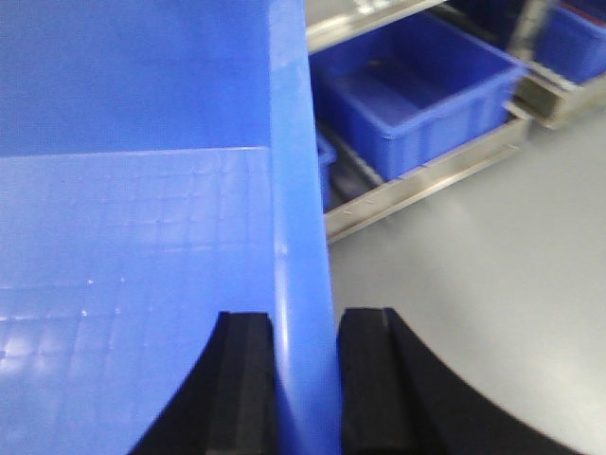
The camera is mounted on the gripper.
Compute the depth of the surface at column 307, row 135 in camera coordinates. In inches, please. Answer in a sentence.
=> From where the picture was taken, the surface at column 307, row 135 is about 6.0 inches away.
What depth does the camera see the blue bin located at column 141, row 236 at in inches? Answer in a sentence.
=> In this image, the depth of the blue bin located at column 141, row 236 is roughly 11.9 inches.
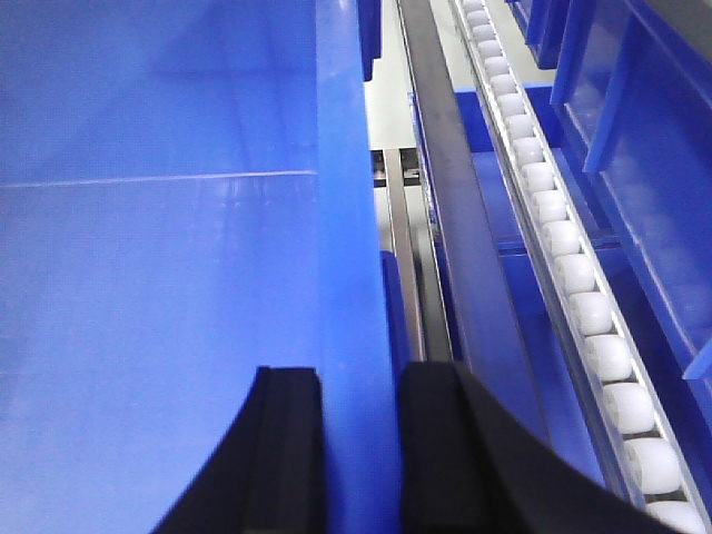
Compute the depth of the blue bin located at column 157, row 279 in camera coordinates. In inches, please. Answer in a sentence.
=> From where the picture was taken, the blue bin located at column 157, row 279 is about 12.0 inches away.
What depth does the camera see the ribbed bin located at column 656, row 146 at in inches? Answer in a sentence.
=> In this image, the depth of the ribbed bin located at column 656, row 146 is roughly 14.5 inches.
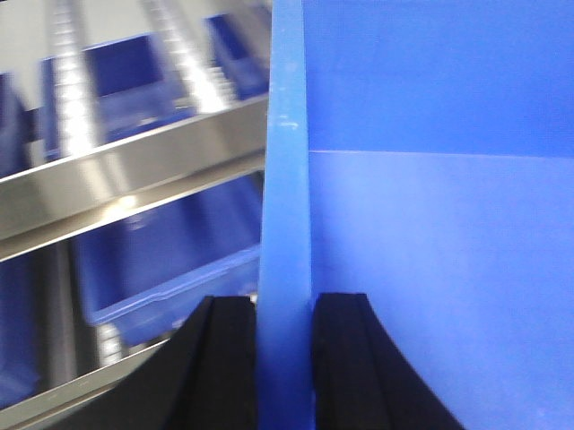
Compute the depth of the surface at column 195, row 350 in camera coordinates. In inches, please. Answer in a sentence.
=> From where the picture was taken, the surface at column 195, row 350 is about 3.3 inches away.
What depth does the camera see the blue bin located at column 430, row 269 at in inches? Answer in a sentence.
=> In this image, the depth of the blue bin located at column 430, row 269 is roughly 11.8 inches.
